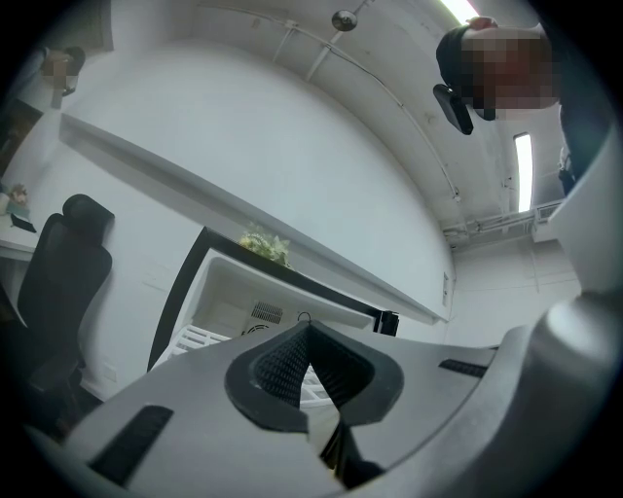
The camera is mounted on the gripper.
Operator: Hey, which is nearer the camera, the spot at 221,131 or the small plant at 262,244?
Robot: the small plant at 262,244
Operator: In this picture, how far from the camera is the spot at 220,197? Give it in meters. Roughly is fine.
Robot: approx. 0.60 meters
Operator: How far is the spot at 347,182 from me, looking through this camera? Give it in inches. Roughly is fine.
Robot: approx. 38 inches
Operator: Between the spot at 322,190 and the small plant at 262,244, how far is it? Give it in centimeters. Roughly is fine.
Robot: approx. 59 centimeters
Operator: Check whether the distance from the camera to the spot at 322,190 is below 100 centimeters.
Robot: yes
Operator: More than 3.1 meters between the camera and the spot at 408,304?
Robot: no
